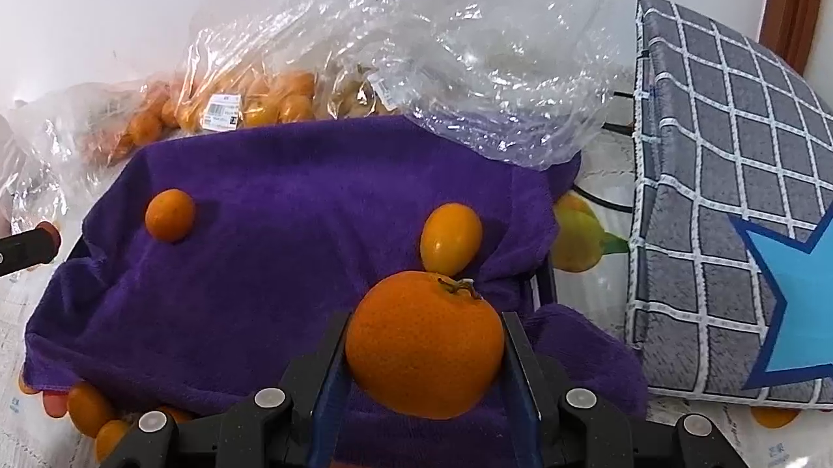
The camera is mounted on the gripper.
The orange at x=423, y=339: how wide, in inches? Roughly 1.5 inches.
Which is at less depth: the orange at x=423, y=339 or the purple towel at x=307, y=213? Looks like the orange.
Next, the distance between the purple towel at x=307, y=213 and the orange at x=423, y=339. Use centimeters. They're about 18.9 centimeters apart.
